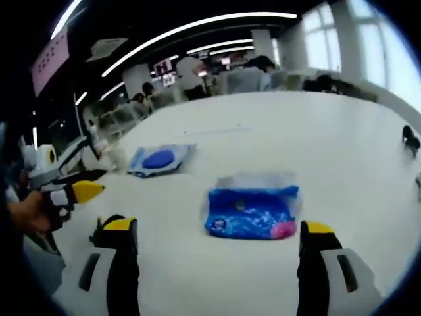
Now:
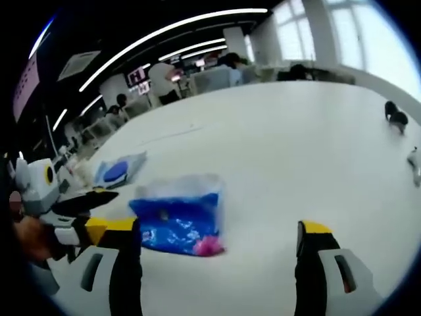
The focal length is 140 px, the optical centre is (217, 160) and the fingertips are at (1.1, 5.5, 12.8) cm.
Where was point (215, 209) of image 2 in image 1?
[291, 200]
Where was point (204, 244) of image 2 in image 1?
[280, 229]
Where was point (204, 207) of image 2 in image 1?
[282, 198]
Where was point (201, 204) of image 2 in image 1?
[280, 195]
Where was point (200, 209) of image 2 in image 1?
[276, 200]
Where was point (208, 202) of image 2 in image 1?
[288, 194]
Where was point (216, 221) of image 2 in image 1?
[290, 210]
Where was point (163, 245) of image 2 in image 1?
[238, 232]
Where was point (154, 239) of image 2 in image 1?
[230, 227]
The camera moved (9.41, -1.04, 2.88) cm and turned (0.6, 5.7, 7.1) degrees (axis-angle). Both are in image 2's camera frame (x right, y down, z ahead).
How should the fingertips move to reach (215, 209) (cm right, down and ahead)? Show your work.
Match in image 1: (291, 200)
Lens distortion: too large to triangulate
Depth by eye: about 14.8 cm
Right of the camera: about -0.2 cm
Down from the camera: about 5.4 cm
From the fingertips = (right, down, depth) - fingertips = (-0.2, 5.4, 14.8) - (1.1, 5.5, 12.8) = (-1.3, -0.1, 2.0) cm
Between the fingers? no
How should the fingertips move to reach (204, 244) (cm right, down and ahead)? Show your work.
Match in image 1: (280, 229)
Lens distortion: too large to triangulate
Depth by eye: about 13.6 cm
Right of the camera: about -1.5 cm
Down from the camera: about 9.4 cm
From the fingertips = (right, down, depth) - fingertips = (-1.5, 9.4, 13.6) - (1.1, 5.5, 12.8) = (-2.6, 3.9, 0.8) cm
Between the fingers? no
